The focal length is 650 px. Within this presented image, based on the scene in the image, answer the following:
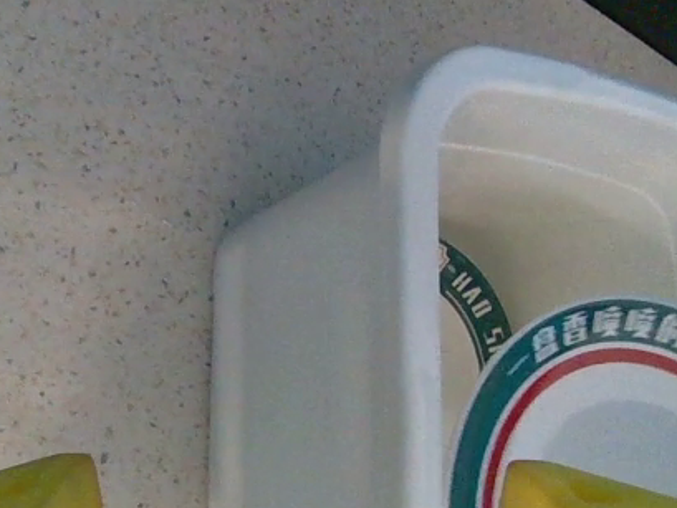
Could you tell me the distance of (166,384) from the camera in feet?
1.014

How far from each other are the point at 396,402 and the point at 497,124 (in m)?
0.119

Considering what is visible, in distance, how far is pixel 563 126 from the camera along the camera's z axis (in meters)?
0.246

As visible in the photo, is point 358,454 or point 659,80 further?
point 659,80

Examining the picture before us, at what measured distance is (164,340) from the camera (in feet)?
1.021

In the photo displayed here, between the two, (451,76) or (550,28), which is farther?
(550,28)

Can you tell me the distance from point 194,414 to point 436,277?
18.7cm

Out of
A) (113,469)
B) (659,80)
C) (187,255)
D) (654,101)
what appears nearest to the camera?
(654,101)

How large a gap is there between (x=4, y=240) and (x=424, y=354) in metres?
0.203

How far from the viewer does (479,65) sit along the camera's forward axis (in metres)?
0.196

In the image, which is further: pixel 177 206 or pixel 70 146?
pixel 177 206

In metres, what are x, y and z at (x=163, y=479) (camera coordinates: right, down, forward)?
(-0.084, 0.108, 0.302)

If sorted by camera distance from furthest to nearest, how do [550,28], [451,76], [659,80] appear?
[659,80] → [550,28] → [451,76]

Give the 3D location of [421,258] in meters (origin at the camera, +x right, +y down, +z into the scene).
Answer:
(0.022, 0.001, 0.173)

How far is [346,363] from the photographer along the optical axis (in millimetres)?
208

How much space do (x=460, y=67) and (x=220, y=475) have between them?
0.212 meters

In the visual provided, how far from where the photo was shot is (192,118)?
334 millimetres

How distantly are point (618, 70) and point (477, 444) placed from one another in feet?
1.479

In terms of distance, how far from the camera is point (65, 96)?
29.8 centimetres

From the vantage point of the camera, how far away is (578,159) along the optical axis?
277 millimetres

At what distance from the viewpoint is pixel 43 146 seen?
11.38 inches

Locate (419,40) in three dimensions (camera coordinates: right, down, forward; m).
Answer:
(0.054, -0.143, 0.435)

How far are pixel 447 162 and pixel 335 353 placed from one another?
105 mm
